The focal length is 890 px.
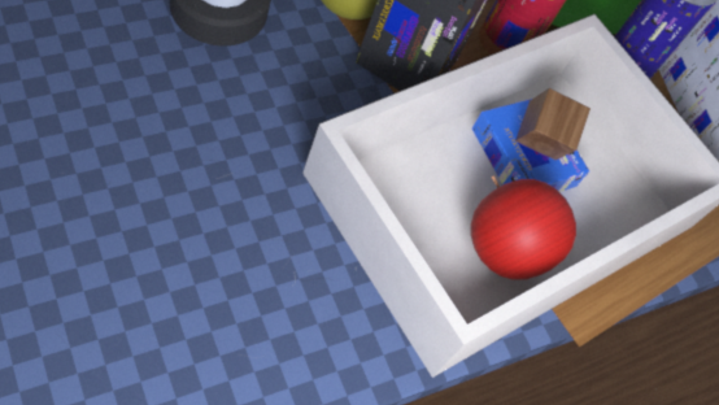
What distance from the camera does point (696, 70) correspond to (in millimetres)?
851

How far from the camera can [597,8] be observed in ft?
3.026

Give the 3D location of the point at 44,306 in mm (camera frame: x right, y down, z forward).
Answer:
(-229, 76, 647)

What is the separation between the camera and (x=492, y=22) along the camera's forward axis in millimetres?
840

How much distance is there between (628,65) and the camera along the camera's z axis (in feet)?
2.601

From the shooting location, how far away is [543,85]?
85.5 cm

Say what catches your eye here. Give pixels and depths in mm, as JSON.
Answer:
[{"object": "can", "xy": [667, 13], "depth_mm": 788}, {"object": "block", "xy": [553, 123], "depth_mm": 738}]

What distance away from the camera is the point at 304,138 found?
2.521 ft

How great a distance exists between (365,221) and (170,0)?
0.280 metres

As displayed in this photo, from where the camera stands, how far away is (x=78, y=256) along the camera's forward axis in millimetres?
671

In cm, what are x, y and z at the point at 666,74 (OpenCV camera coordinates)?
(30.9, -12.9, 89.4)

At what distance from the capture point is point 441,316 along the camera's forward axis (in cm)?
63.7
